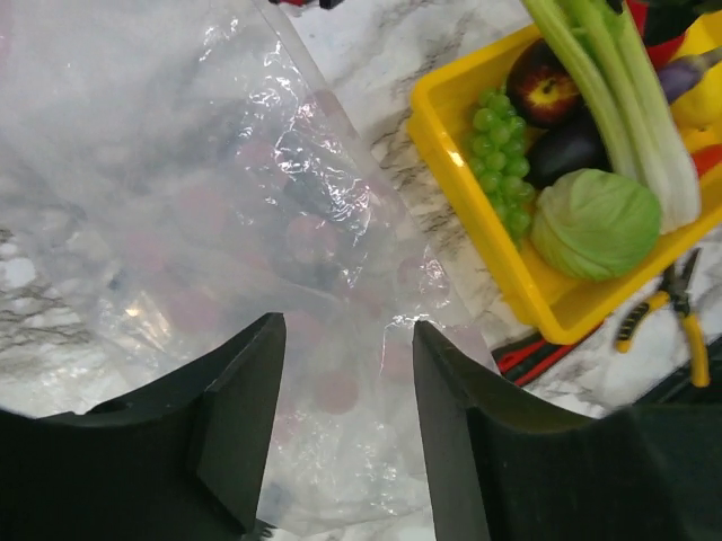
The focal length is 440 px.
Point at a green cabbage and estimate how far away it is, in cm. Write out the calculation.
Position in the image: (596, 222)
Edge pixels: (581, 279), (610, 173)
Size in the image = √((610 - 581)² + (279 - 173)²) = 110 px
Physical size ≈ 9.0 cm
Distance from the camera = focal length · physical size / size in the image = 440 · 9.0 / 110 = 36.0 cm
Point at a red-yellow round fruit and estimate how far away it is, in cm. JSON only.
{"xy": [540, 85], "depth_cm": 37.6}
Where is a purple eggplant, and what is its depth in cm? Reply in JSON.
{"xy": [568, 149], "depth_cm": 39.7}
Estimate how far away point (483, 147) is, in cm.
38.3
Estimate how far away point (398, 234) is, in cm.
39.4
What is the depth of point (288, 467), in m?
0.351
